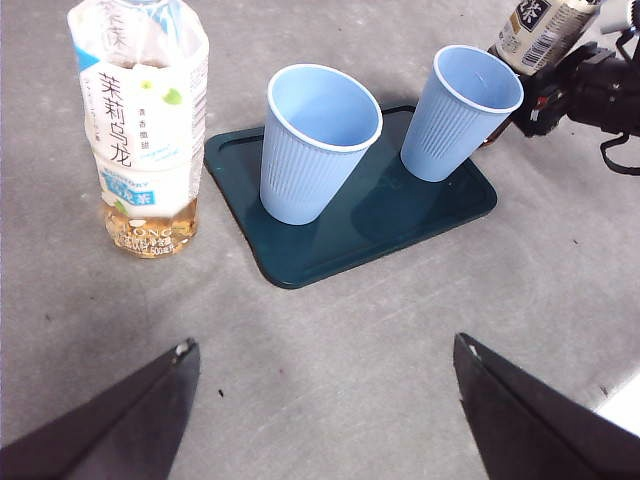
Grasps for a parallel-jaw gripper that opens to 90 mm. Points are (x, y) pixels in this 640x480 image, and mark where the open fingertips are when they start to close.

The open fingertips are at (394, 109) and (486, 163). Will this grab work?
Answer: No

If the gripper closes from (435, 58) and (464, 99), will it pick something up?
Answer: Yes

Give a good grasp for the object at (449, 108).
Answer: [[414, 85], [499, 138]]

